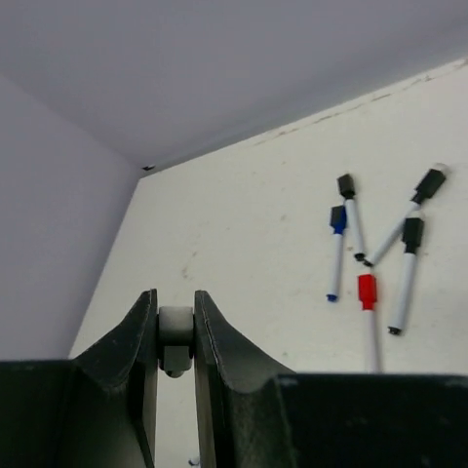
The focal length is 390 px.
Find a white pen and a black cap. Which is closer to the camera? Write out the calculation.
White pen: pixel (435, 177), depth ≈ 33.5 cm
Black cap: pixel (345, 182), depth ≈ 41.0 cm
Depths: 33.5 < 41.0
Closer: white pen
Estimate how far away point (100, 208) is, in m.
0.878
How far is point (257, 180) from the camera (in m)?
0.551
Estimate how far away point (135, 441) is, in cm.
6.2
